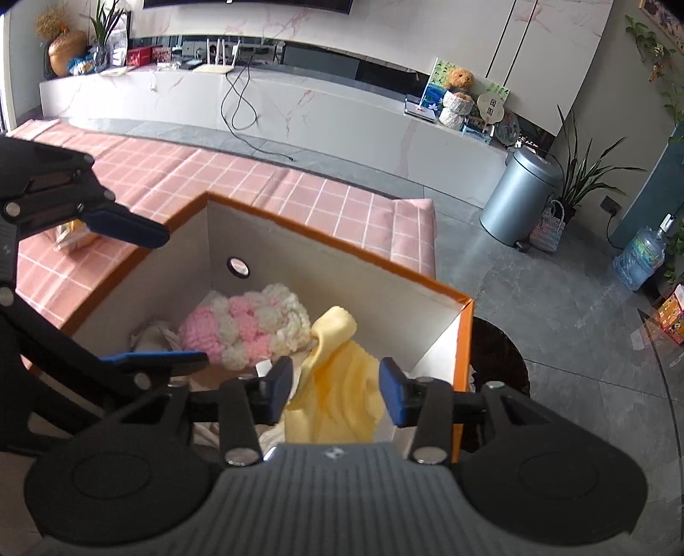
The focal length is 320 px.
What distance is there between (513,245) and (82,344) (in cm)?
151.0

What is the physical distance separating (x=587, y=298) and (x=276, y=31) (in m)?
2.003

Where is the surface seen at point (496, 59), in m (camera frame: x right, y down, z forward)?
(0.745, -1.072, 1.074)

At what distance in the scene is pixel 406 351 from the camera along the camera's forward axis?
26.9 cm

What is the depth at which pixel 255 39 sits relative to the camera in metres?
1.231

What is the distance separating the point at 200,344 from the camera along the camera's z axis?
194 mm

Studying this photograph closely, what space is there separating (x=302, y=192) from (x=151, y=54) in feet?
6.105

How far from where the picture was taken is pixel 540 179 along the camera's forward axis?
102.3 cm

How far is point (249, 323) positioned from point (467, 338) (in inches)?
5.57

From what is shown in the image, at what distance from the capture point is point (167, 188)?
1.296ft

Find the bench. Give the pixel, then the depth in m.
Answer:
(179,180), 0.412 m

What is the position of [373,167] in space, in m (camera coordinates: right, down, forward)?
(0.168, -0.559, 1.410)

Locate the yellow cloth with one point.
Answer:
[337,385]

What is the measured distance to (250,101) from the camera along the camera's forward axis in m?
1.266

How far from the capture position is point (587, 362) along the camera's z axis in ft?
3.066

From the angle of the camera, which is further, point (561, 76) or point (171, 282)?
point (561, 76)

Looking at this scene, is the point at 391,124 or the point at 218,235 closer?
the point at 218,235

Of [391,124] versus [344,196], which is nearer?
[344,196]

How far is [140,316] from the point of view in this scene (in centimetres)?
19.4
